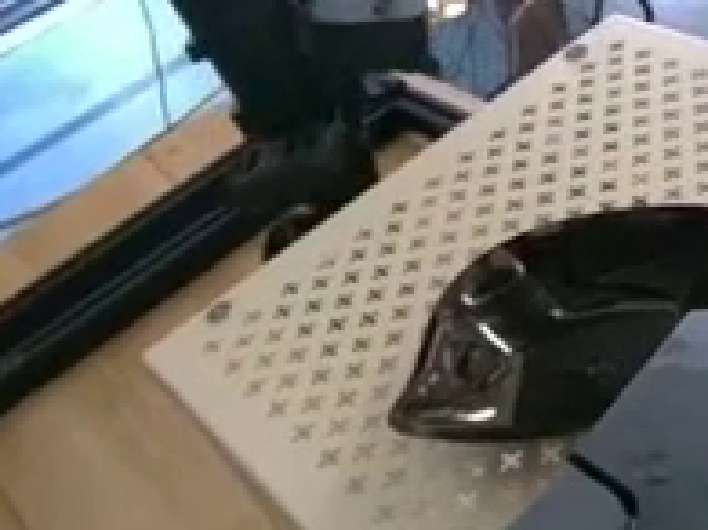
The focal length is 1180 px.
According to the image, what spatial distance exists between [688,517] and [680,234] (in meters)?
0.273

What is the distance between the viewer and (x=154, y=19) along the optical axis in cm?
347.9

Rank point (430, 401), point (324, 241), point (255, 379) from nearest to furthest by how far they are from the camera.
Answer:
point (430, 401) < point (255, 379) < point (324, 241)

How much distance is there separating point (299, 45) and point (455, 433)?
0.332m

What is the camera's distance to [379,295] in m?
0.408

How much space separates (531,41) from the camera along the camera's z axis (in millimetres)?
2211

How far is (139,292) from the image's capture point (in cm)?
74.0

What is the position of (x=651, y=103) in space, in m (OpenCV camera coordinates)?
(0.110, -0.060, 0.425)

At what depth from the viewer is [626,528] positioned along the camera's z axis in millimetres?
65

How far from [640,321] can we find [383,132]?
478mm

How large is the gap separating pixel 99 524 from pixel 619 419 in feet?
1.863

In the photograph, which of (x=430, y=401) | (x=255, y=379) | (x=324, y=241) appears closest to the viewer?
(x=430, y=401)

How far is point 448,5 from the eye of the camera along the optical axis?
6.954 feet

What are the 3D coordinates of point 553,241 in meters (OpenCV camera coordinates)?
(0.059, -0.007, 0.347)

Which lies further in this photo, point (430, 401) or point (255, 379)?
point (255, 379)

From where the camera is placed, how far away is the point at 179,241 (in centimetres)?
76.2

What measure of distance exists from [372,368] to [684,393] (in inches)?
11.67

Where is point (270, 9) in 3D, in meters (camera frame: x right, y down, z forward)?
(-0.038, -0.125, 0.588)

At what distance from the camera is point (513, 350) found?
1.060 ft

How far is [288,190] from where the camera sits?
56.9cm

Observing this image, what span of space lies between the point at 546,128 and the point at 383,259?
0.081 meters
